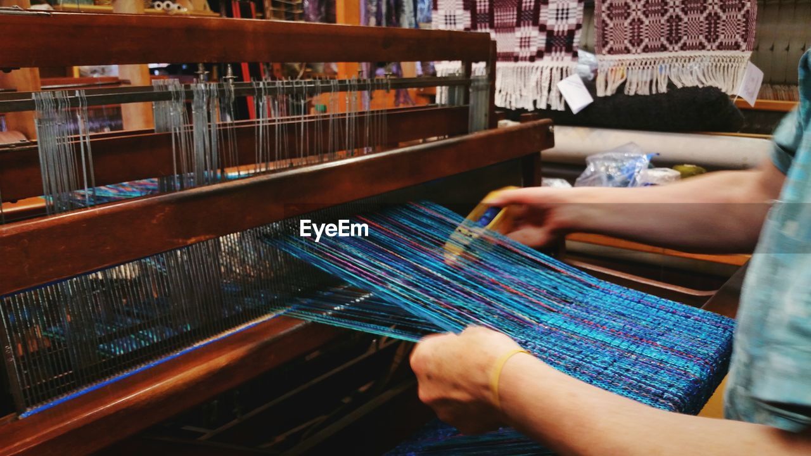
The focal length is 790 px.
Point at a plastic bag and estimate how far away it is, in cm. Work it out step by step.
Location: (614, 167)
Edge pixels: (575, 181), (655, 154)
Span in pixels = sqrt((655 - 575)^2 + (181 - 154)^2) = 84 px
Actual span ≈ 17.9 cm
Distance from the camera = focal length * actual span / span in pixels = 790 * 17.9 / 84 = 168.3 cm
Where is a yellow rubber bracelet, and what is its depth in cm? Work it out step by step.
Location: (498, 372)
Edge pixels: (493, 401), (511, 349)
Span in pixels = sqrt((511 - 493)^2 + (401 - 349)^2) = 55 px
Actual span ≈ 5.0 cm
Distance from the camera = focal length * actual span / span in pixels = 790 * 5.0 / 55 = 71.8 cm
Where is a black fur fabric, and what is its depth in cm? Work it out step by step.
Location: (654, 112)
Edge pixels: (509, 115), (739, 110)
Span in pixels = sqrt((739 - 509)^2 + (115 - 110)^2) = 230 px
Actual span ≈ 49.6 cm
Distance from the camera = focal length * actual span / span in pixels = 790 * 49.6 / 230 = 170.4 cm
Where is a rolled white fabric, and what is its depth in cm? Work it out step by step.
Location: (659, 144)
Edge pixels: (544, 151), (770, 152)
Span in pixels = sqrt((770 - 544)^2 + (152 - 151)^2) = 226 px
Actual span ≈ 49.0 cm
Distance from the camera = focal length * actual span / span in pixels = 790 * 49.0 / 226 = 171.3 cm
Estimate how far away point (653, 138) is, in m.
1.73
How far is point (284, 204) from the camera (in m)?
0.90
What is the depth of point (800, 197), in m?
0.60
